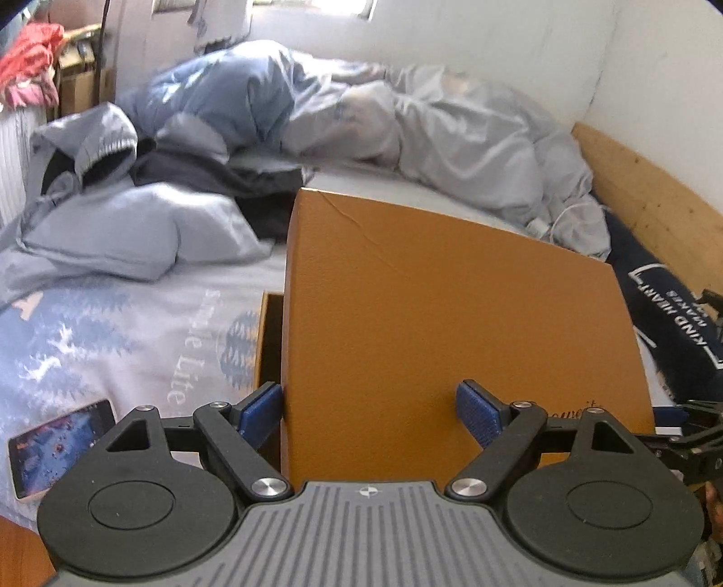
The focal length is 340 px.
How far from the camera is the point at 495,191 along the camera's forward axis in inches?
32.73

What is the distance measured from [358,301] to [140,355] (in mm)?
296

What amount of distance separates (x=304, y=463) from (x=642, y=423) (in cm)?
24.6

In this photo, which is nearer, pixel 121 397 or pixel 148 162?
pixel 121 397

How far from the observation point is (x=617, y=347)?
0.205m

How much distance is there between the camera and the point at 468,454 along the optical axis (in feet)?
0.421

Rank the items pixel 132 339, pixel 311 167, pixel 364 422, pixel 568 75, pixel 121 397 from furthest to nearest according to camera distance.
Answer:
pixel 568 75 > pixel 311 167 > pixel 132 339 > pixel 121 397 > pixel 364 422

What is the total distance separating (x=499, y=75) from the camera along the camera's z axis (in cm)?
107.6

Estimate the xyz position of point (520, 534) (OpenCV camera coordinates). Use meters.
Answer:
(0.026, 0.039, 0.045)

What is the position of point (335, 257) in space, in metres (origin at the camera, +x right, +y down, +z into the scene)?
(-0.016, -0.024, 0.153)

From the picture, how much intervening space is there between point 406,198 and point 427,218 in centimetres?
62.8

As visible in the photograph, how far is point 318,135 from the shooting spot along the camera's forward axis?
2.485 ft

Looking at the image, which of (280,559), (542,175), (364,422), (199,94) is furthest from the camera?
(542,175)

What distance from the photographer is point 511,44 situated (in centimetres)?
97.6

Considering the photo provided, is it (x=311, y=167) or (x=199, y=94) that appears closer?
(x=199, y=94)

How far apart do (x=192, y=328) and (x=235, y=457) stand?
33.1 cm

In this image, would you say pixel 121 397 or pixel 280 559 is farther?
pixel 121 397

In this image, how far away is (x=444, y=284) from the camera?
0.543 feet

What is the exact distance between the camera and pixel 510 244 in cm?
20.0

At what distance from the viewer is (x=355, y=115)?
0.764m

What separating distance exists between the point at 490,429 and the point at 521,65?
153.9 centimetres

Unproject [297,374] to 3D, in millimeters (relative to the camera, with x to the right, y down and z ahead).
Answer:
(-28, 25, 127)

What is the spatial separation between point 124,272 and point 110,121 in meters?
0.260
